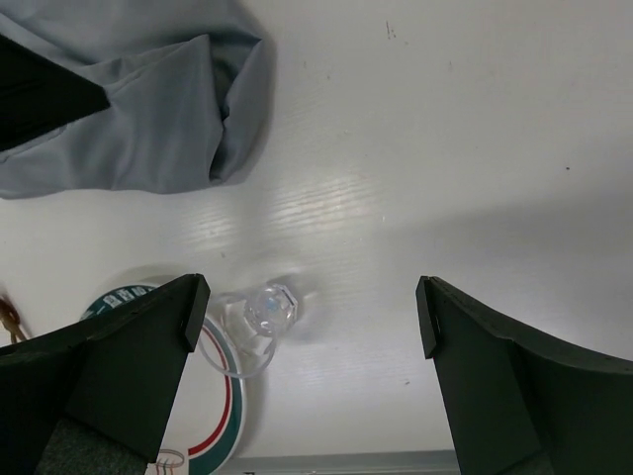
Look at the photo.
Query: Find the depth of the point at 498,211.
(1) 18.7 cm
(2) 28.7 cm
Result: 2
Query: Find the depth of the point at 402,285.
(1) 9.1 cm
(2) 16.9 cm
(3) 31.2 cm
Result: 3
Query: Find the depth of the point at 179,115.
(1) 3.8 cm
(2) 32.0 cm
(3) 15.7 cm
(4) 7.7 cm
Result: 2
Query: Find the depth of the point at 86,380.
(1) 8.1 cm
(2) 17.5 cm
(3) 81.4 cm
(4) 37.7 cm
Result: 1
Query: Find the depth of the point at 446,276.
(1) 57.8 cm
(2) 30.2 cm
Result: 2
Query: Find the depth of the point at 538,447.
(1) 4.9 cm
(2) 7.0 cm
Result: 2
